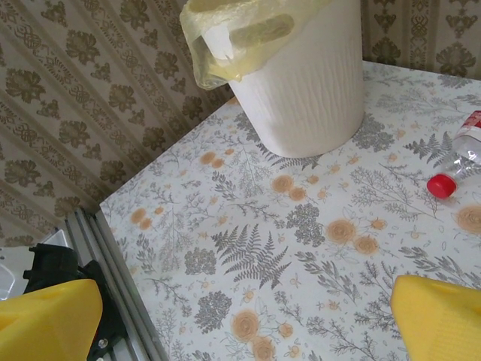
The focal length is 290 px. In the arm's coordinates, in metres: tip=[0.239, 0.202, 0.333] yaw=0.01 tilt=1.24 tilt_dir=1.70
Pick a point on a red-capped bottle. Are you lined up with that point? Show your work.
Red-capped bottle: pixel (451, 177)
Where the gripper would land, going straight down: below the image
Error right in the image: about 0.197 m
Error up in the image: about 0.233 m
Image right, in the arm's axes = (cos(yaw), sin(yaw)) = (cos(0.01), sin(0.01)) = (1.000, 0.010)
Image up, in the arm's axes = (-sin(yaw), cos(yaw)) = (-0.010, 1.000)
Move = error right * image right + error up * image up = 0.197 * (1.000, 0.010) + 0.233 * (-0.010, 1.000) = (0.195, 0.235) m
Target = tip + move = (0.239, 0.202) + (0.195, 0.235) = (0.434, 0.437) m
Distance to move = sqrt(0.195^2 + 0.235^2) = 0.305 m
Lined up (within 0.02 m)? 0.305 >= 0.02, so no
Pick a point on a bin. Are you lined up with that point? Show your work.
Bin: pixel (308, 83)
Where the gripper would land, going straight down: below the image
Error right in the image: about 0.055 m
Error up in the image: about 0.369 m
Image right, in the arm's axes = (cos(yaw), sin(yaw)) = (cos(0.01), sin(0.01)) = (1.000, 0.010)
Image up, in the arm's axes = (-sin(yaw), cos(yaw)) = (-0.010, 1.000)
Move = error right * image right + error up * image up = 0.055 * (1.000, 0.010) + 0.369 * (-0.010, 1.000) = (0.051, 0.370) m
Target = tip + move = (0.239, 0.202) + (0.051, 0.370) = (0.290, 0.572) m
Distance to move = sqrt(0.051^2 + 0.370^2) = 0.373 m
Lined up (within 0.02 m)? 0.373 >= 0.02, so no
